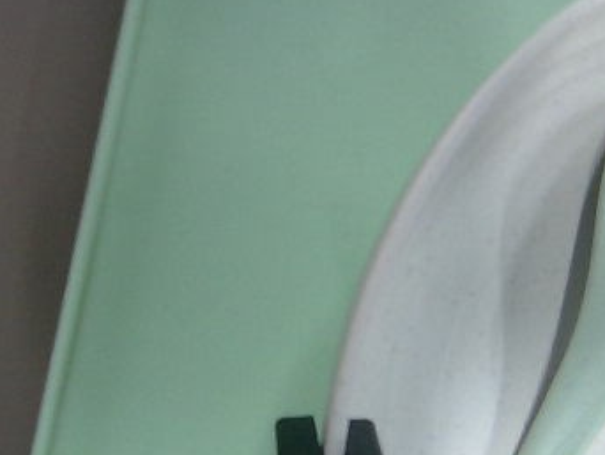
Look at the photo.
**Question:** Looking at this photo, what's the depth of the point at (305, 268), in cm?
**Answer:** Around 24 cm.

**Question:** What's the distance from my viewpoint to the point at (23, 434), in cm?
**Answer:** Around 21 cm.

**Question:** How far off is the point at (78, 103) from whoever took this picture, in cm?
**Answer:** Around 21 cm.

